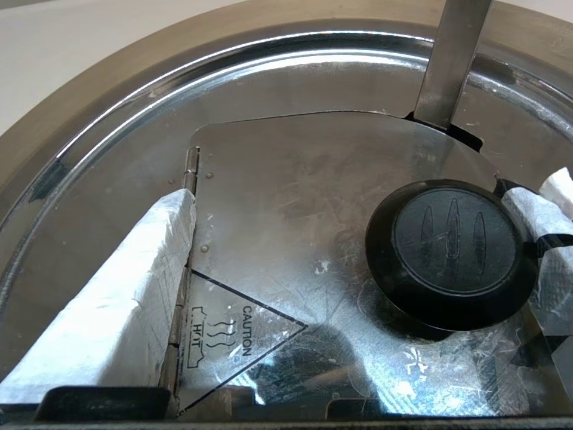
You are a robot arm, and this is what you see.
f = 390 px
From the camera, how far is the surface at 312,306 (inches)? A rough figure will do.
approx. 4 in
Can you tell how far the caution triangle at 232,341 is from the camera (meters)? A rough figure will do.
approx. 0.11 m
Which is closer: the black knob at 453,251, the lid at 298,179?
the black knob
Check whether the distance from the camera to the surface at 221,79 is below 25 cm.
yes
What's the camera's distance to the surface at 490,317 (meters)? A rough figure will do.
approx. 0.09 m
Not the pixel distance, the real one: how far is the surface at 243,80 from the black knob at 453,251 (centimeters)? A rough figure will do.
approx. 12 cm
